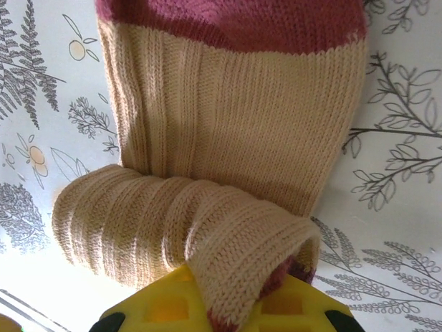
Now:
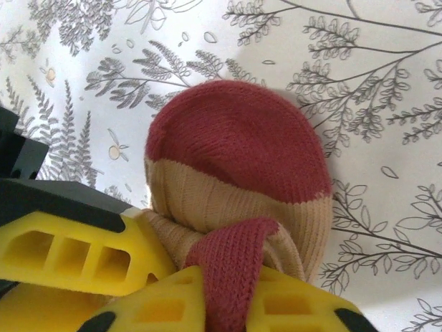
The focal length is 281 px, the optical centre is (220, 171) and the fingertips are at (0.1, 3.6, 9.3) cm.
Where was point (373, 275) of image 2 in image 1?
[427, 183]
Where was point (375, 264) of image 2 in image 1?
[432, 170]
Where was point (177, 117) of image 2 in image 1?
out of view
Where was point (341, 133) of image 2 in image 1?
out of view
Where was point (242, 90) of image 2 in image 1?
out of view
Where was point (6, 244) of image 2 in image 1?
out of view
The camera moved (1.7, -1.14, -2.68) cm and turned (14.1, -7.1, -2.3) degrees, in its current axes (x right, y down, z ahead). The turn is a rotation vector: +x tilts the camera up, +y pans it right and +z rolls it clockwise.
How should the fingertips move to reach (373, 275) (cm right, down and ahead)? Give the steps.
Match in image 1: (427, 183)
Lens distortion: small
With the camera's turn undone = (427, 183) rotated by (-14.1, 7.1, 2.3) degrees = (497, 271)
Parallax in x = 497 - 373 = 124 px
Pixels from centre = 497 - 220 = 277 px
Depth = (focal length * move right - pixels from centre * move ahead) / parallax = (281 * 1.7 - 277 * (-2.68)) / 124 = (477.7 - (-742.36)) / 124 = 1220.06 / 124 = 9.8 cm
Right of the camera = (x - centre x) * depth / focal length = (373 - 220) * 9.8 / 281 = 5.3 cm
Down from the camera = (y - centre y) * depth / focal length = (275 - 171) * 9.8 / 281 = 3.6 cm
From the fingertips = (right, down, depth) - fingertips = (5.3, 3.6, 9.8) - (0.1, 3.6, 9.3) = (5.2, 0.0, 0.5) cm
Between the fingers? no
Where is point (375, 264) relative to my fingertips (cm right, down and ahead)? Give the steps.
Match in image 1: (432, 170)
Lens distortion: small
With the camera's turn undone = (432, 170) rotated by (-14.1, 7.1, 2.3) degrees = (501, 255)
Parallax in x = 501 - 375 = 126 px
Pixels from centre = 501 - 220 = 281 px
Depth = (focal length * move right - pixels from centre * move ahead) / parallax = (281 * 1.7 - 281 * (-2.68)) / 126 = (477.7 - (-753.08)) / 126 = 1230.78 / 126 = 9.8 cm
Right of the camera = (x - centre x) * depth / focal length = (375 - 220) * 9.8 / 281 = 5.4 cm
Down from the camera = (y - centre y) * depth / focal length = (264 - 171) * 9.8 / 281 = 3.2 cm
From the fingertips = (right, down, depth) - fingertips = (5.4, 3.2, 9.8) - (0.1, 3.6, 9.3) = (5.3, -0.4, 0.5) cm
Between the fingers? no
